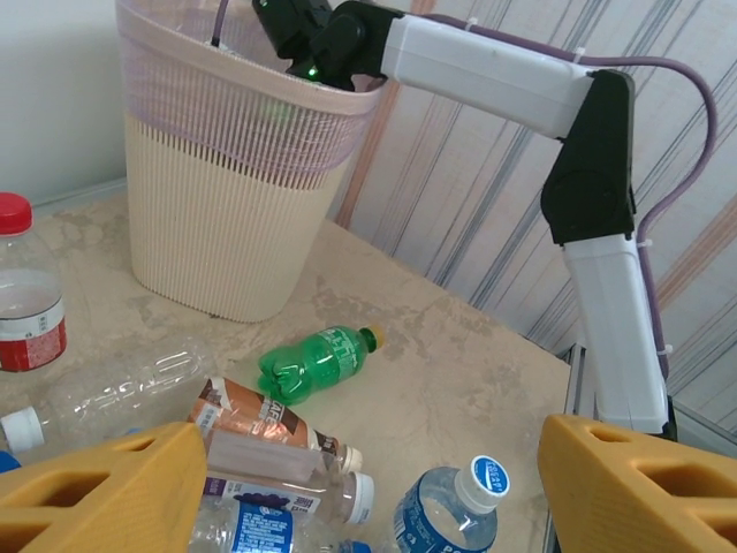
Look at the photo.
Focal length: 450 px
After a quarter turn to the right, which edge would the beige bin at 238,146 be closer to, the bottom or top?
top

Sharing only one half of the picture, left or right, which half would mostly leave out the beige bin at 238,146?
right

